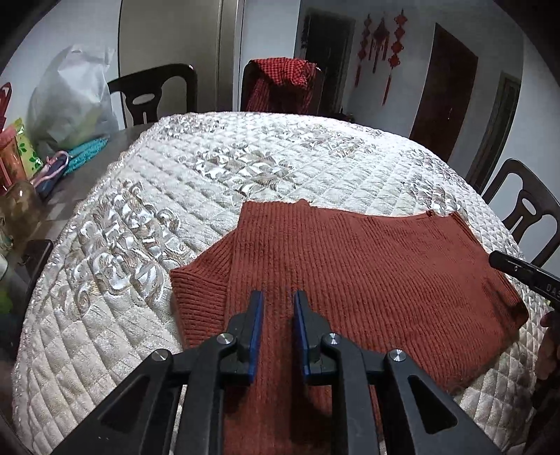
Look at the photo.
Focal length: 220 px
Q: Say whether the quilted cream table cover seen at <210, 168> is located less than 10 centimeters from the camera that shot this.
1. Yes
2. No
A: 2. No
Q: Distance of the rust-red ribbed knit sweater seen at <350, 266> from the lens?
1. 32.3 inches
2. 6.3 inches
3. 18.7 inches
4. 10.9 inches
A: 2. 6.3 inches
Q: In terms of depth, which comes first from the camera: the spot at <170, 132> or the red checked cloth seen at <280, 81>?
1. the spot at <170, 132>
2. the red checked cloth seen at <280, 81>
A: 1. the spot at <170, 132>
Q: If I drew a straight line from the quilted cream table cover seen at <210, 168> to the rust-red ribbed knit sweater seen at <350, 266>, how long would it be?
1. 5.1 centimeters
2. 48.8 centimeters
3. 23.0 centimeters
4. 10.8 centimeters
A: 3. 23.0 centimeters
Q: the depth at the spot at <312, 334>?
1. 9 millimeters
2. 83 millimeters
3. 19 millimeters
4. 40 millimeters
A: 2. 83 millimeters
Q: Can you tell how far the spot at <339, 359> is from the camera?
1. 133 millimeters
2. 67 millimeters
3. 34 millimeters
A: 2. 67 millimeters
